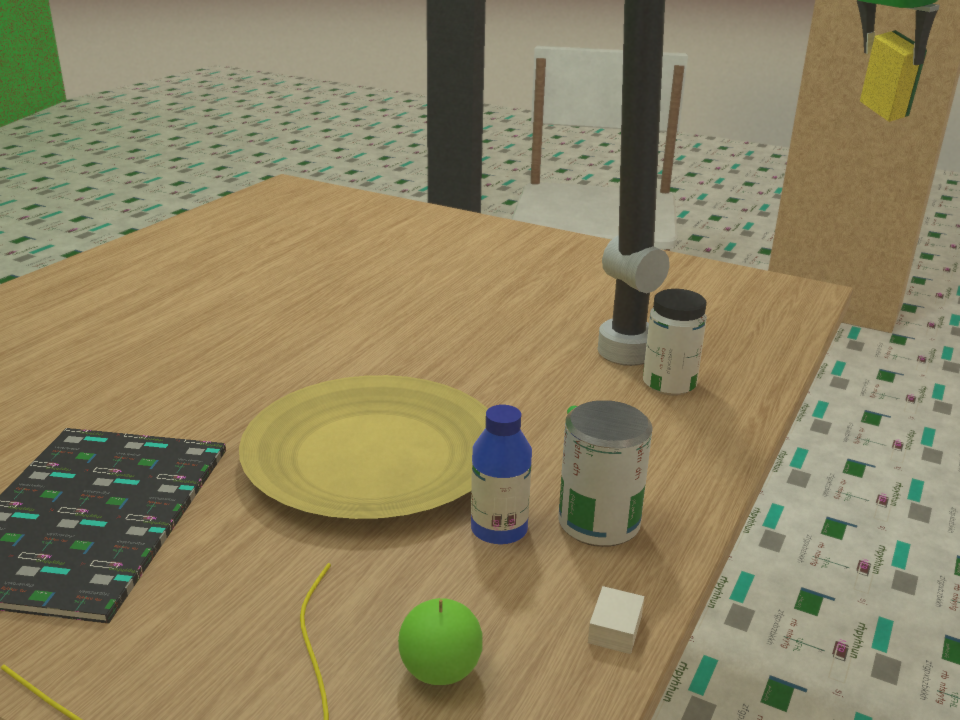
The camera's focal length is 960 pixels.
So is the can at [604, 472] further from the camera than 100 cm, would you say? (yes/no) No.
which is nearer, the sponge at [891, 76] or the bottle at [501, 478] The bottle.
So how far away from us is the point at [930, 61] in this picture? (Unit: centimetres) 267.5 cm.
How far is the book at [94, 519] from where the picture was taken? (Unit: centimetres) 84.1 cm.
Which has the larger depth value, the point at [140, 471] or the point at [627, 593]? The point at [140, 471].
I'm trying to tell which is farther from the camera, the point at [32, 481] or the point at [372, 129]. The point at [372, 129].
